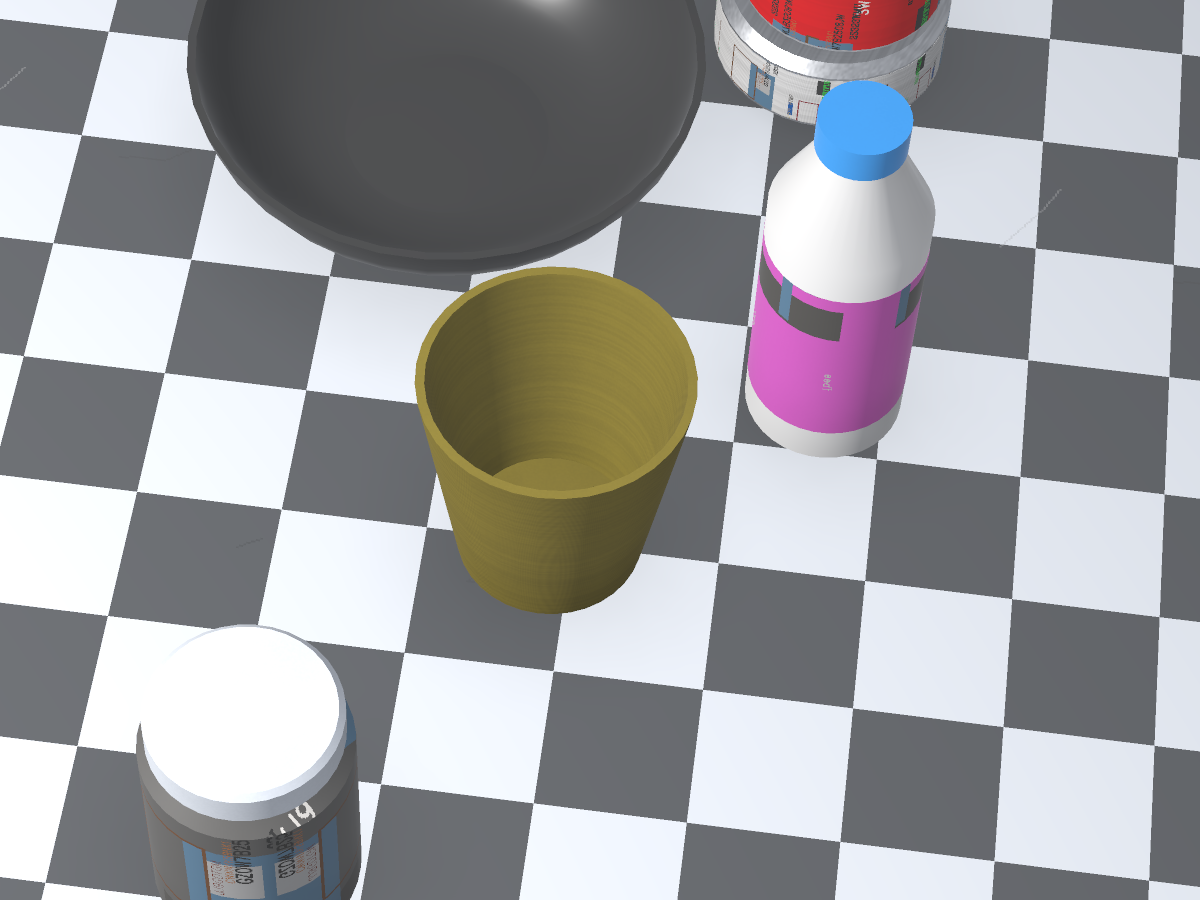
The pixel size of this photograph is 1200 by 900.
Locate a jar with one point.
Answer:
(249, 770)

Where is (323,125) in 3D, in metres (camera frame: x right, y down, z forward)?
(-0.100, -0.117, 1.282)

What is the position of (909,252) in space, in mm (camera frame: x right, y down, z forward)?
(99, -63, 1131)

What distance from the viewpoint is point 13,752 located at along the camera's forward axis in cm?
114.0

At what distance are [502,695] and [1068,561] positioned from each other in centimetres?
19.8

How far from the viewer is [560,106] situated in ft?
4.236

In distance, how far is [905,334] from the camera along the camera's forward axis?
3.849ft

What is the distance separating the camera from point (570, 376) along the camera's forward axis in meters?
1.176

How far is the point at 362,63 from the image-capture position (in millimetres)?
1299

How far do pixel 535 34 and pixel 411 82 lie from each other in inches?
1.97

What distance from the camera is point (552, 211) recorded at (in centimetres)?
126.1

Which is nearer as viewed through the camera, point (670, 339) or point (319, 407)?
point (670, 339)

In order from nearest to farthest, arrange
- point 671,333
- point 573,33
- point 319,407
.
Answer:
1. point 671,333
2. point 319,407
3. point 573,33

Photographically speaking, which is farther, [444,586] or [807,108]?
[807,108]

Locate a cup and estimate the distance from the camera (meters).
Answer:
(554, 423), 1.193 meters

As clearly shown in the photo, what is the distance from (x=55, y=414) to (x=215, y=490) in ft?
0.209

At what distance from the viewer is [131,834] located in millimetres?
1126

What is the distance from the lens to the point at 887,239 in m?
1.124

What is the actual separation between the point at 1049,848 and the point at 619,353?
212 millimetres
